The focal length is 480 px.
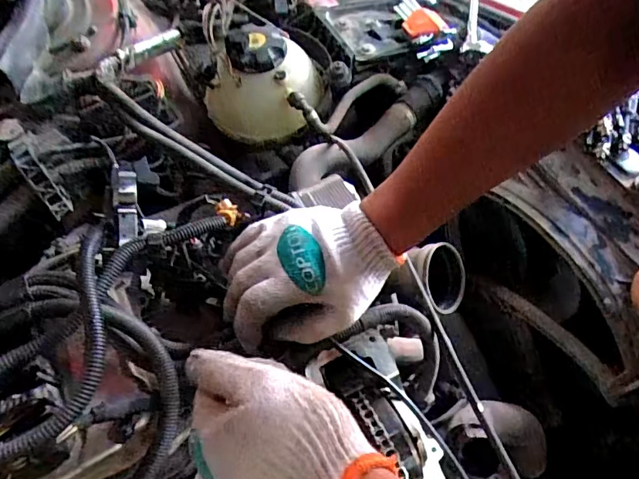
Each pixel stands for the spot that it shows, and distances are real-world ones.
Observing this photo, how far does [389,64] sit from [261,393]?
22.71 inches

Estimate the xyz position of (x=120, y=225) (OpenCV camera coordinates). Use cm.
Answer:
(-17.7, -1.3, 42.6)

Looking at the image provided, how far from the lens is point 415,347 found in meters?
0.536

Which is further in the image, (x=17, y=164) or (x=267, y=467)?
(x=17, y=164)

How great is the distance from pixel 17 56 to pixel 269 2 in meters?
0.346

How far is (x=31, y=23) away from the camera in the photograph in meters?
0.567

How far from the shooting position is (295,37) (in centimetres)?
70.7

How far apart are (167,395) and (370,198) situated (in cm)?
23.8

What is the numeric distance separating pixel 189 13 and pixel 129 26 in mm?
132

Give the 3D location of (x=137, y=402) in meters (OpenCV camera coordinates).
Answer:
(-0.142, 0.128, 0.374)

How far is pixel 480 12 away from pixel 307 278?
542 millimetres

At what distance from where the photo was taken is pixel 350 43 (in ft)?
2.297

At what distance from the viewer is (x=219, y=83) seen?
26.05 inches

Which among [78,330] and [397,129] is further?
[397,129]

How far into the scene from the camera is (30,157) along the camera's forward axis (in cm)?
53.9

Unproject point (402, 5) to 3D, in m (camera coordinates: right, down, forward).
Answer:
(0.125, -0.351, 0.721)

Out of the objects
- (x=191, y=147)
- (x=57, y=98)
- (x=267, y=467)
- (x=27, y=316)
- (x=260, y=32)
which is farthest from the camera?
(x=260, y=32)

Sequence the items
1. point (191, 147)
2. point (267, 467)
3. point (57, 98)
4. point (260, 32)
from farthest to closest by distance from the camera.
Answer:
point (260, 32) > point (57, 98) > point (191, 147) > point (267, 467)

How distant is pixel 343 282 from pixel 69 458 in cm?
25.3

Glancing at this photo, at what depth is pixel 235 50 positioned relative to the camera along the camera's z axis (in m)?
0.633

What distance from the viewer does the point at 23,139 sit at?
550 mm

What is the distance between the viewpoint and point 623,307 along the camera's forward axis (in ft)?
1.832

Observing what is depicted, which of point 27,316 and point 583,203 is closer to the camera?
point 27,316
